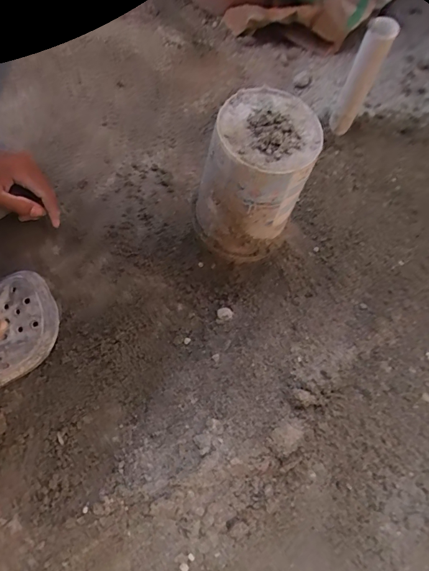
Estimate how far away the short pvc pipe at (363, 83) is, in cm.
53.0
